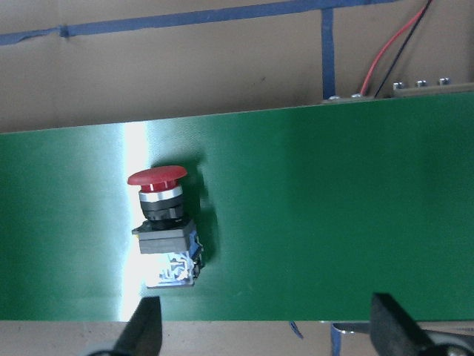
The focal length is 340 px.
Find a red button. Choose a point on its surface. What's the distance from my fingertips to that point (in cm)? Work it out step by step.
Where the fingertips would meet: pixel (264, 304), depth ≈ 16.0 cm
Red button: pixel (158, 178), depth ≈ 22.2 cm
Ahead = object depth − fingertip depth = 22.2 − 16.0 = 6.2 cm
Right of the fingertips ≈ -6.4 cm
Down from the fingertips ≈ -5.8 cm
Straight-line distance = √(ahead² + right² + down²) = √(6.2² + (-6.4)² + (-5.8)²) = 10.6 cm
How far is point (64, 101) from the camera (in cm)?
32.3
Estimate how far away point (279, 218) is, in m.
0.24
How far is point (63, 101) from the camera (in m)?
0.32
